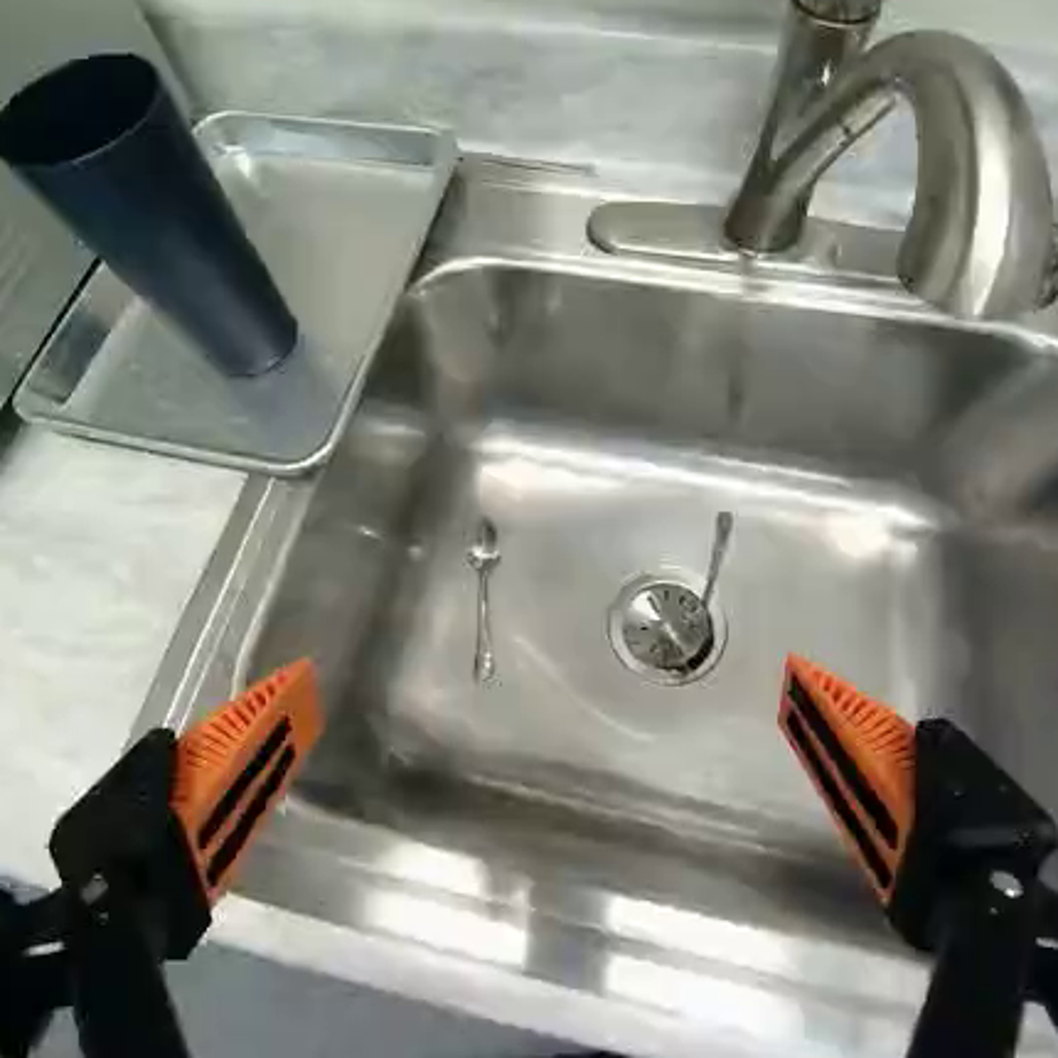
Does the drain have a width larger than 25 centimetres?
No.

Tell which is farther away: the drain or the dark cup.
The drain.

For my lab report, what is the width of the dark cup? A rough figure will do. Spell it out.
Eight centimetres.

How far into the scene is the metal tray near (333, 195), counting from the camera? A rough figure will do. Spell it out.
Fifty centimetres.

